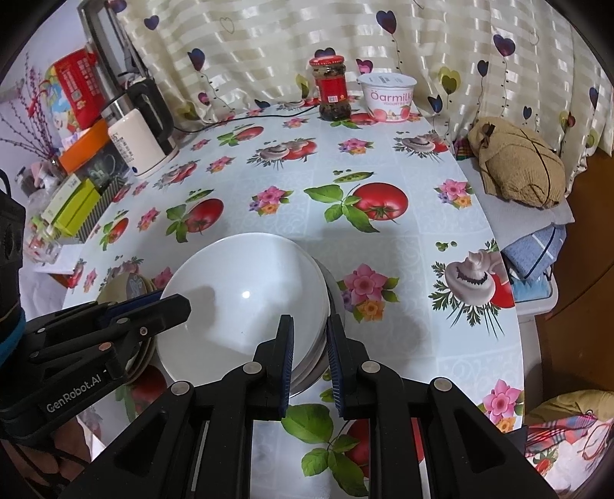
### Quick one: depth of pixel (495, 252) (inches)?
That's 7.4 inches.

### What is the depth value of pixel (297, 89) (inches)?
Looks like 18.3 inches.

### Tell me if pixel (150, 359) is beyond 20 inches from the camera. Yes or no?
no

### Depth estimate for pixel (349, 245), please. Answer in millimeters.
237 millimeters or so.

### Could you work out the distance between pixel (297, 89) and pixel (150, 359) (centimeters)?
The distance is about 60.5 centimeters.

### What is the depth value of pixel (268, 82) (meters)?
Roughly 0.439 meters.

